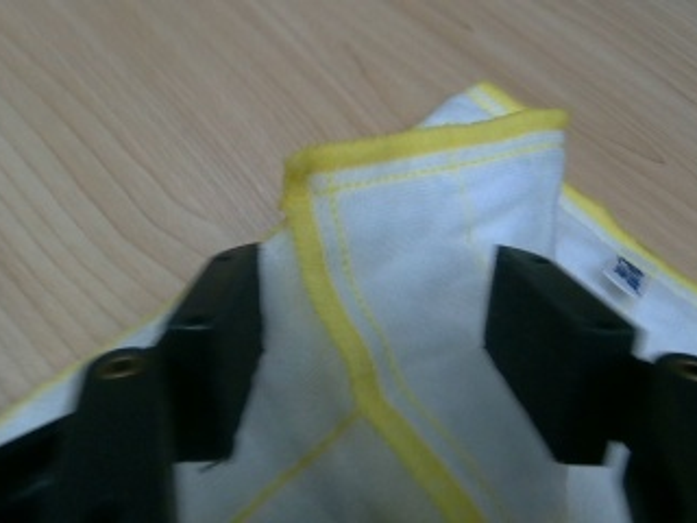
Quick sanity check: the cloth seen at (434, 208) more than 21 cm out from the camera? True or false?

False.

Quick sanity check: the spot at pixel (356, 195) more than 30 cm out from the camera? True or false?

False.

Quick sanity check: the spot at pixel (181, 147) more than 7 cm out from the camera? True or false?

True.

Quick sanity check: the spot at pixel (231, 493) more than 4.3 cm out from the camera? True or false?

True.

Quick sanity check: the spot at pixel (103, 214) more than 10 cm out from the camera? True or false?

True.

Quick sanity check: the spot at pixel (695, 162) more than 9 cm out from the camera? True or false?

True.

